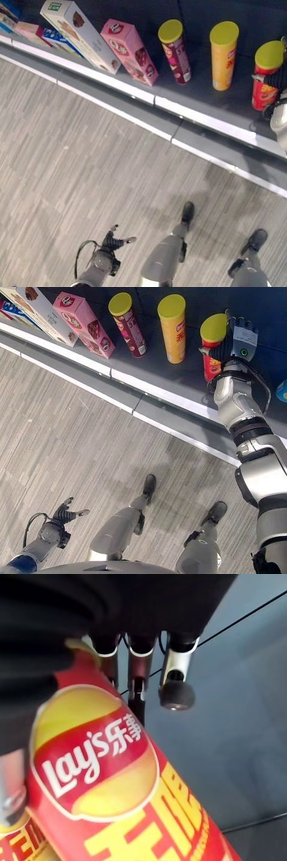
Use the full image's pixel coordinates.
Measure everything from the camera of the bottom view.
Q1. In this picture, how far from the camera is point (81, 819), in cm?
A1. 6.7

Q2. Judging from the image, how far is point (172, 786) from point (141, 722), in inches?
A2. 3.3

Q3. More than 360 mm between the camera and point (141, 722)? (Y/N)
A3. N.

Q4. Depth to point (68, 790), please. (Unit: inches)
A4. 2.7

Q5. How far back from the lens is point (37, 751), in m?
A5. 0.067

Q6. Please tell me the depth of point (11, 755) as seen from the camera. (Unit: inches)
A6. 2.2

